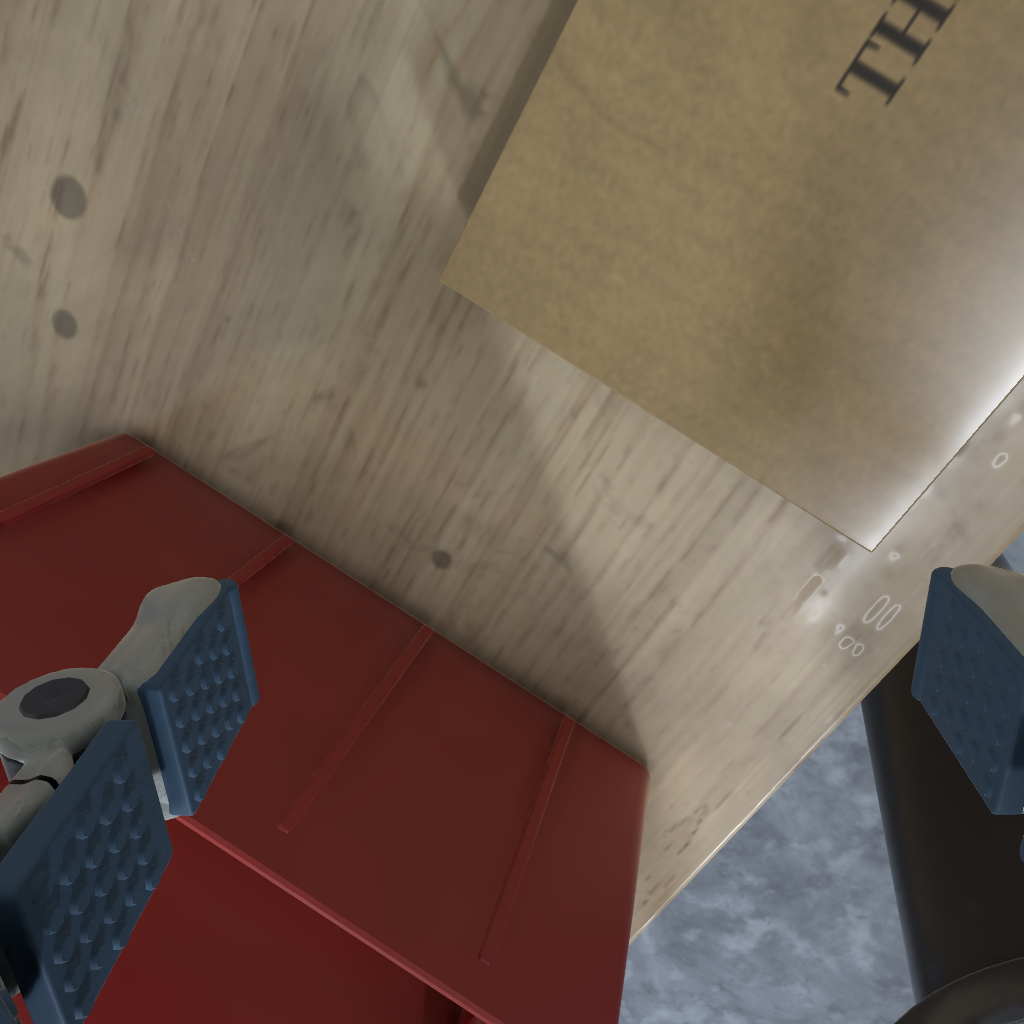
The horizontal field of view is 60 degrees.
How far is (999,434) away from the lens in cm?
25.0

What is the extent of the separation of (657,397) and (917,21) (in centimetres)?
9.8

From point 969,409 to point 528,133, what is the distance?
12.5 centimetres

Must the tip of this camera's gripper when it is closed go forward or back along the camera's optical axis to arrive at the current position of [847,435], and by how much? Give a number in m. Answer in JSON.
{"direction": "forward", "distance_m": 0.084}

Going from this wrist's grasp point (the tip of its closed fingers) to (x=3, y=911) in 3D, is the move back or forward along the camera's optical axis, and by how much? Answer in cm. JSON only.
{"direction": "back", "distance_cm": 5.4}

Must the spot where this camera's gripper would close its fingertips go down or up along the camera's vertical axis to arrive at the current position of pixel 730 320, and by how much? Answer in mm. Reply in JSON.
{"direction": "up", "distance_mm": 67}

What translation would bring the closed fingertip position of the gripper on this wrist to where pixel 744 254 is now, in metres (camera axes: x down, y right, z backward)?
(-0.081, 0.046, -0.075)

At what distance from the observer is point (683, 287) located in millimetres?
220

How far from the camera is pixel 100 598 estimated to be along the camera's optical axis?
249 millimetres

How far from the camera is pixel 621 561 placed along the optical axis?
0.293 meters

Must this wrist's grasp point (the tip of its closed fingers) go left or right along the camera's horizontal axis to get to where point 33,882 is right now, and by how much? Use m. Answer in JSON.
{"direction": "left", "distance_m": 0.056}

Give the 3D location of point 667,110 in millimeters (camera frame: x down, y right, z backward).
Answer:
(-93, 36, -207)

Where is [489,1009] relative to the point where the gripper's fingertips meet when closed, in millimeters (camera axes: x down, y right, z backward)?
(95, -15, -68)

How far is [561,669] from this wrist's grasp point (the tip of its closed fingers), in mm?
179

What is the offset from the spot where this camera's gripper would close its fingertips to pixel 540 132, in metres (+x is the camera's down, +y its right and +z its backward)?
(-0.111, -0.003, -0.078)

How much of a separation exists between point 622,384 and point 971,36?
10.5 centimetres

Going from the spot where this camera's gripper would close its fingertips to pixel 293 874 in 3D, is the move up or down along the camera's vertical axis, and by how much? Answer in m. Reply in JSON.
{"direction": "down", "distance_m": 0.065}

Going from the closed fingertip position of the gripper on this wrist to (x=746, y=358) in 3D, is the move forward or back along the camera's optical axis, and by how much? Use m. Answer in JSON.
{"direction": "forward", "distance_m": 0.084}

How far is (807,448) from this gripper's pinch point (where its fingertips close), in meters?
0.115

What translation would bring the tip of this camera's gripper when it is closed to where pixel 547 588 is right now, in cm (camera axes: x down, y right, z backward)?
(0.7, 0.2, -16.5)
